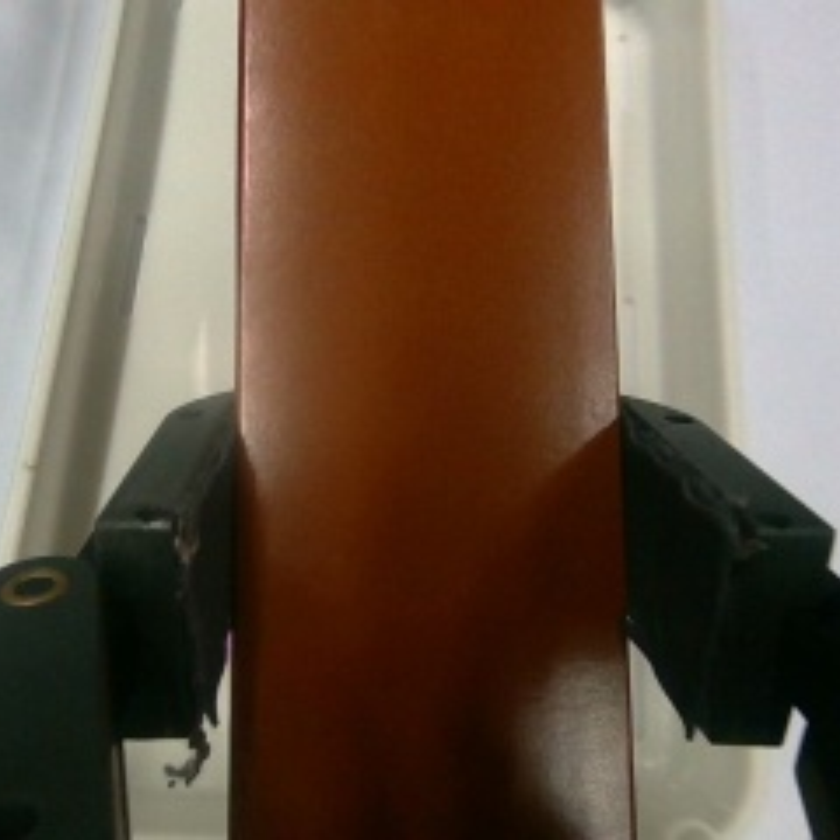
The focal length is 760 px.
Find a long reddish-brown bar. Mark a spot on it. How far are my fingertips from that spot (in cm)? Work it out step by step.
Where the fingertips would meet: at (408, 463), depth ~ 11.2 cm
Long reddish-brown bar: at (428, 673), depth ~ 7.8 cm
Forward = object depth - fingertip depth = 7.8 - 11.2 = -3.4 cm
Right of the fingertips ~ -0.1 cm
Down from the fingertips ~ 1.9 cm
Straight-line distance = sqrt(forward**2 + right**2 + down**2) = sqrt((-3.4)**2 + (-0.1)**2 + 1.9**2) = 3.9 cm
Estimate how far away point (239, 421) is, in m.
0.081
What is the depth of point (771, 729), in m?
0.071
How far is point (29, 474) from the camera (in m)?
0.188
